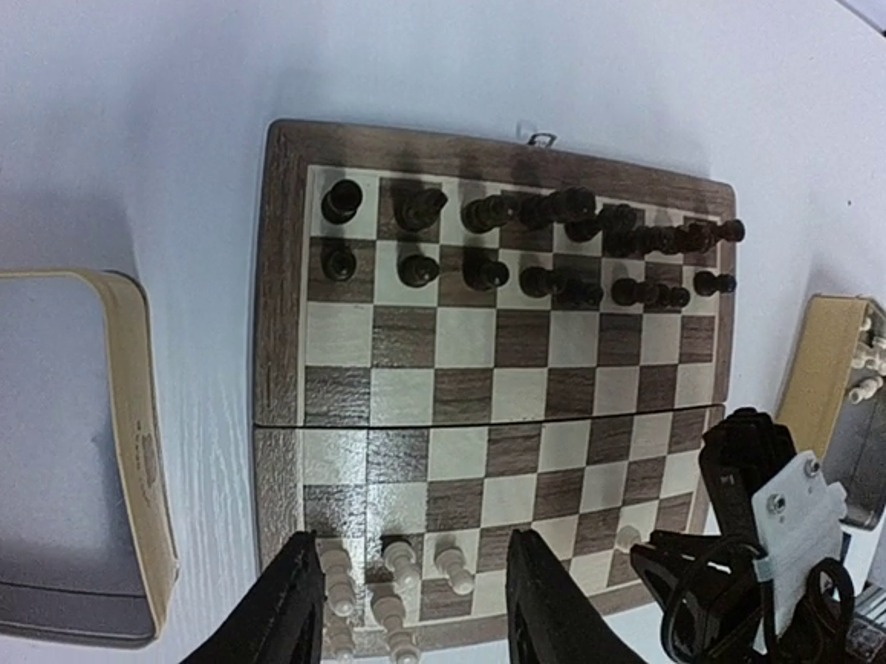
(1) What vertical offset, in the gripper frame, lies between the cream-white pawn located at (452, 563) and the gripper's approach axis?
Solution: Down by 5.9 in
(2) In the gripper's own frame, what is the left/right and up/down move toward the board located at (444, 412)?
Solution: Right by 0.5 in, then down by 2.9 in
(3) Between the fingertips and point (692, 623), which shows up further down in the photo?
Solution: Point (692, 623)
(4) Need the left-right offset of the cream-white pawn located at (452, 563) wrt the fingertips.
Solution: Right by 0.7 in
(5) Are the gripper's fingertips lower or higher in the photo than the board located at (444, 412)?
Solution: Lower
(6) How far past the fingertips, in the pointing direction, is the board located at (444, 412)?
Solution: About 5.5 in
